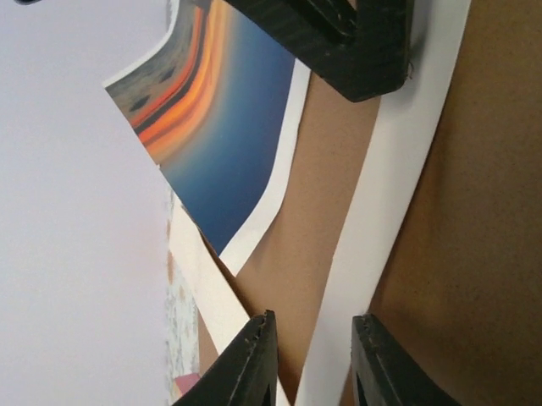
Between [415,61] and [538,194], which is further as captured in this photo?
[415,61]

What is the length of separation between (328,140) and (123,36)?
0.416 m

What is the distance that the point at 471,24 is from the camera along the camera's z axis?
7.7 cm

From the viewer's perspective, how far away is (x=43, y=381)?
0.427 metres

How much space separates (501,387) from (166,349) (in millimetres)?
466

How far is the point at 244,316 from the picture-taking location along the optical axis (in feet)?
0.635

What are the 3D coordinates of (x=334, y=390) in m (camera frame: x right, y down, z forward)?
(0.022, 0.065, 0.124)

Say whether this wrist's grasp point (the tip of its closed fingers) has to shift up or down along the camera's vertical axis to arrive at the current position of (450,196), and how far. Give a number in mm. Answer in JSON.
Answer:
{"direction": "up", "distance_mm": 36}

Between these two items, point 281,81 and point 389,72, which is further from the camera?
point 281,81

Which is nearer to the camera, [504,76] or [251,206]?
[504,76]

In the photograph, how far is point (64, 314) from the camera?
0.433m

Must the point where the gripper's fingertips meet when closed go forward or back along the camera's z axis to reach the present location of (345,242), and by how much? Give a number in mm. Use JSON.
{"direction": "forward", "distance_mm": 25}

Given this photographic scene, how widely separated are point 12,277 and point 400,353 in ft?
1.500

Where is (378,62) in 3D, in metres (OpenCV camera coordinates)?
(0.024, -0.032, 0.080)

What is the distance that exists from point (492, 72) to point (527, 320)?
51 millimetres

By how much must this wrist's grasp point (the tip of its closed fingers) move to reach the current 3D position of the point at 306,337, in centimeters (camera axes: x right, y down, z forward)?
(0.3, 1.8, 4.7)

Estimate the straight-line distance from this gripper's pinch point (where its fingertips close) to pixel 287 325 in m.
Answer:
0.064

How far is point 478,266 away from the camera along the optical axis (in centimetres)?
7.7

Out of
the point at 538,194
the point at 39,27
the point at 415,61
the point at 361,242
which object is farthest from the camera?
the point at 39,27

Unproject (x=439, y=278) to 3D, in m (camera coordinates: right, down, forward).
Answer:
(0.041, 0.019, 0.086)

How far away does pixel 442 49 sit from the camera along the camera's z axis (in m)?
0.083

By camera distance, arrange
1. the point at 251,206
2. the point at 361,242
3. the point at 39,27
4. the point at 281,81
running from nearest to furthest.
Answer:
the point at 361,242 → the point at 281,81 → the point at 251,206 → the point at 39,27

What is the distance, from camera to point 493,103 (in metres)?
0.073

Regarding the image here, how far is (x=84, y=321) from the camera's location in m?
0.442

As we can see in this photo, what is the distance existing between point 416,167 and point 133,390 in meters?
0.490

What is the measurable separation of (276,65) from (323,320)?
0.364 feet

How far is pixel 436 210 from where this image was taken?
0.087 metres
